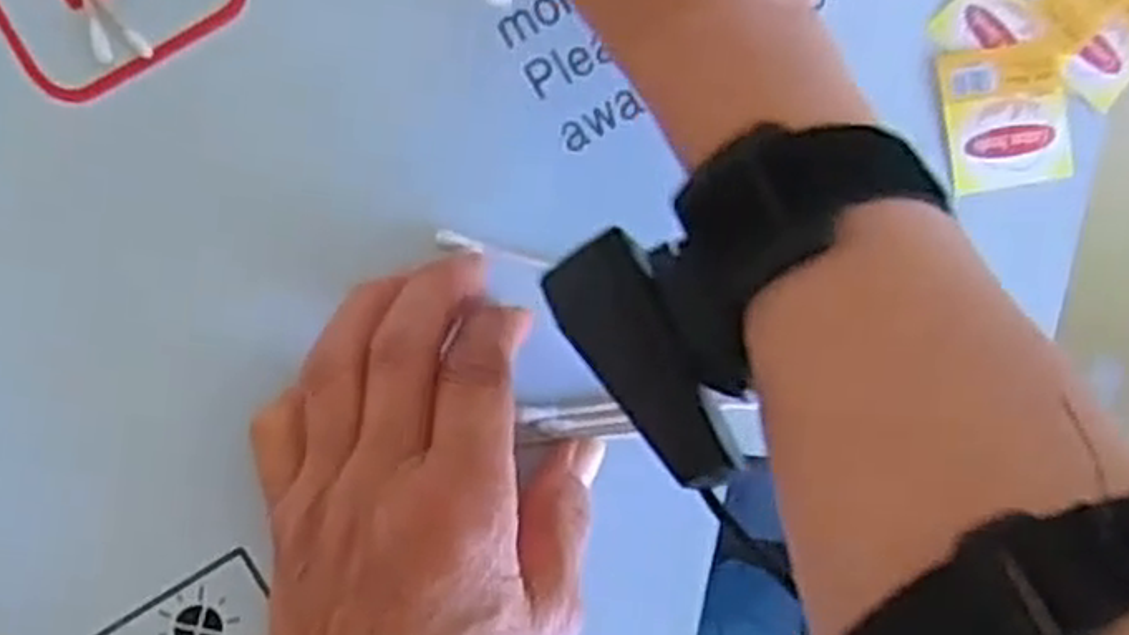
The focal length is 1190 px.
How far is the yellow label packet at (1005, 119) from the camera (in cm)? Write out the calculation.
Edge pixels: (997, 47), (1016, 187)
Physical size: about 4.4 cm
Apparent size = sqrt((1016 - 997)^2 + (187 - 47)^2) = 141 px
Distance from the camera = focal length * physical size / apparent size = 1190 * 4.4 / 141 = 37.1 cm
